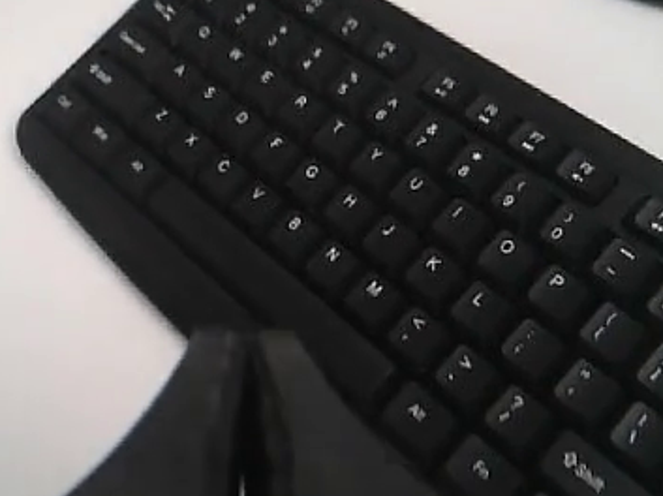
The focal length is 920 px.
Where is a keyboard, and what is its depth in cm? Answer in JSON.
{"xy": [583, 341], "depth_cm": 28.2}
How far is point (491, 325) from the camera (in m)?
0.29
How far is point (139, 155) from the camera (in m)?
0.36
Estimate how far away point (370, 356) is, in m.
0.30
